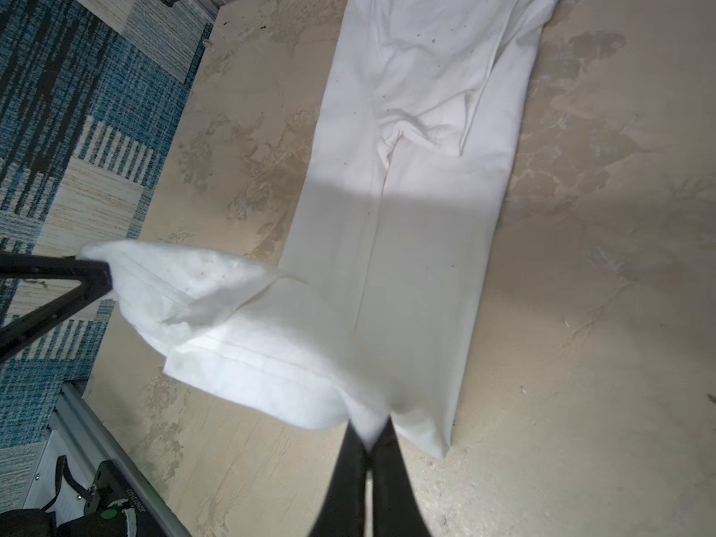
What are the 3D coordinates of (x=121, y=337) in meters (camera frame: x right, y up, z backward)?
(-0.377, -0.104, -0.495)

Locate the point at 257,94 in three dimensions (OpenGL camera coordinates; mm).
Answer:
(-149, 243, -452)

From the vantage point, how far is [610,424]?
0.182 metres

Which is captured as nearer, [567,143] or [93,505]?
[567,143]

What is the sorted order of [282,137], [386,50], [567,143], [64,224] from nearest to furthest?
1. [567,143]
2. [386,50]
3. [282,137]
4. [64,224]

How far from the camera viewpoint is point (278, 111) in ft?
1.373

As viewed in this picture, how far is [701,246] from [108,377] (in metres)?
0.703

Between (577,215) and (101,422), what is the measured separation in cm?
66.4

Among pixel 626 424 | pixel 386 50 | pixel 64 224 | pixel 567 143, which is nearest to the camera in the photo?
pixel 626 424

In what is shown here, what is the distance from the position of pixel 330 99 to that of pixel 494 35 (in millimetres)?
187

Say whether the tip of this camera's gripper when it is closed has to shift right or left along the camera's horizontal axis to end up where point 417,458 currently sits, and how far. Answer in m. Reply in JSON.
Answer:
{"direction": "right", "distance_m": 0.045}

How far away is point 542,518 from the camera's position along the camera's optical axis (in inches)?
7.45

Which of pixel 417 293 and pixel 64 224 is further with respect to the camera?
pixel 64 224

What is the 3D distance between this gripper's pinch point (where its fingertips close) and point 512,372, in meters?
0.163

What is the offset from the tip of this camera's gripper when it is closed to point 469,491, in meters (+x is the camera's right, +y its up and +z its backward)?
(0.078, -0.098, -0.118)

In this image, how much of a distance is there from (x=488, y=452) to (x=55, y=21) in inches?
29.90

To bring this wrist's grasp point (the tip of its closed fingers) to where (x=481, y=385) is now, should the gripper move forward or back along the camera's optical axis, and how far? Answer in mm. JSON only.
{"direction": "forward", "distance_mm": 128}

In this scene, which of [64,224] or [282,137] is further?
[64,224]

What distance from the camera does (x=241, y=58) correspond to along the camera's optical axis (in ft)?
1.635

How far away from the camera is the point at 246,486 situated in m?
0.310

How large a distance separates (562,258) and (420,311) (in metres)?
0.112

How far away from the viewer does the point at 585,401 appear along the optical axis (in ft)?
0.626

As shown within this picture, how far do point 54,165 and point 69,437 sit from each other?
0.412 meters

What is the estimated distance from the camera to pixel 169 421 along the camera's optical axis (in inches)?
15.46

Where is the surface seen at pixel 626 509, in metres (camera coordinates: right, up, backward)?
(0.157, -0.132, -0.171)

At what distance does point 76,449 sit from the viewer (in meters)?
0.489

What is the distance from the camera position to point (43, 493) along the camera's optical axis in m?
0.506
